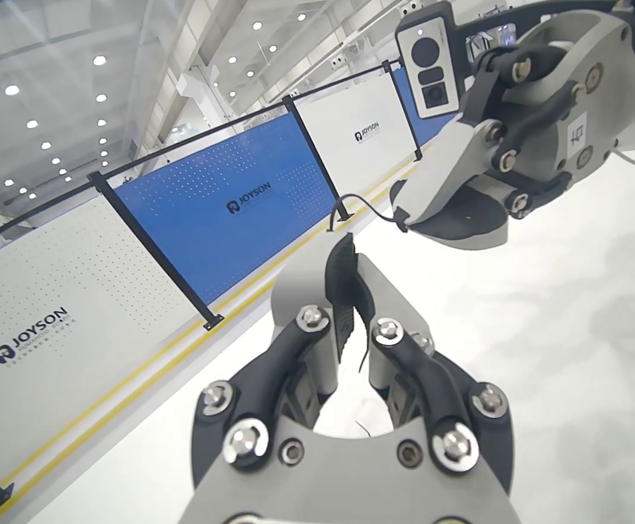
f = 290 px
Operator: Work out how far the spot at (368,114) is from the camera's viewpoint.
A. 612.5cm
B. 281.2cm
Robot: B
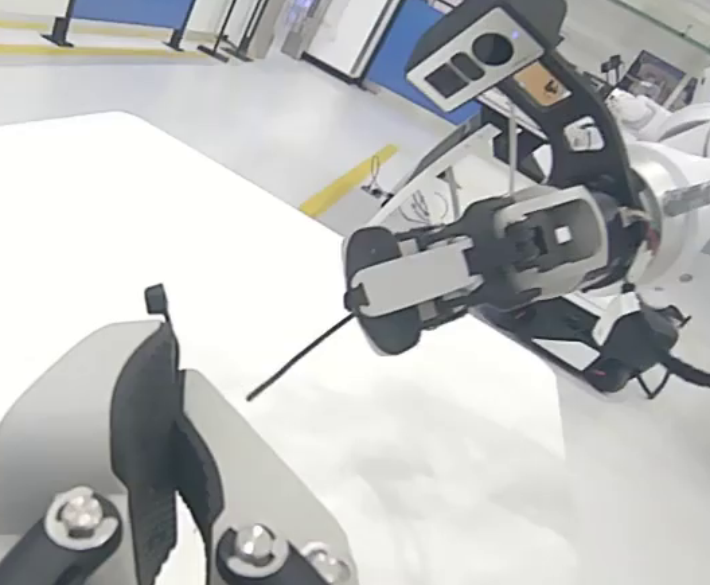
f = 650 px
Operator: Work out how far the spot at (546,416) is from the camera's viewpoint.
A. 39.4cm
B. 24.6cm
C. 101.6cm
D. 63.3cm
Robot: D
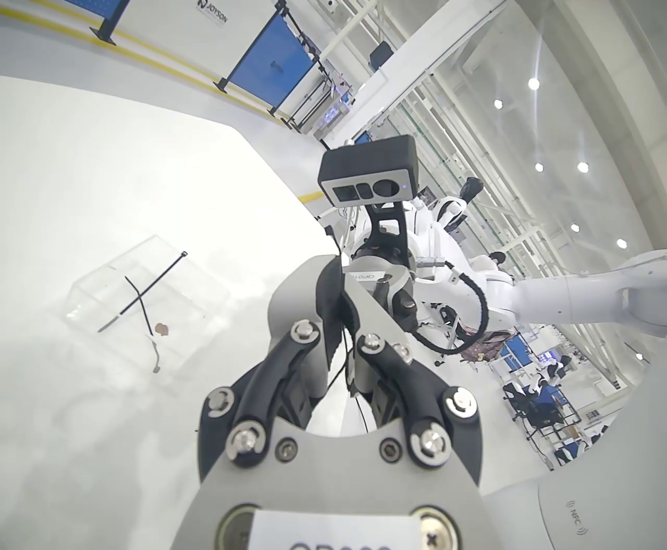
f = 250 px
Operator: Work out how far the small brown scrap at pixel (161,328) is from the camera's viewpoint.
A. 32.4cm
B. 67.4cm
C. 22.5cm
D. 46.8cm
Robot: C
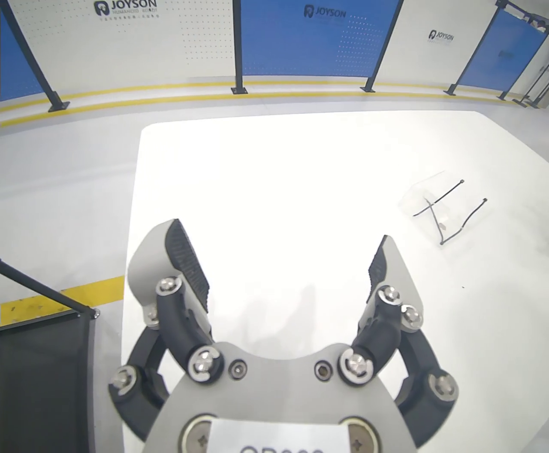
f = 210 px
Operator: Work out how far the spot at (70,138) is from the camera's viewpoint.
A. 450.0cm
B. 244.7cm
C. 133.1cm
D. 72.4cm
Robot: C
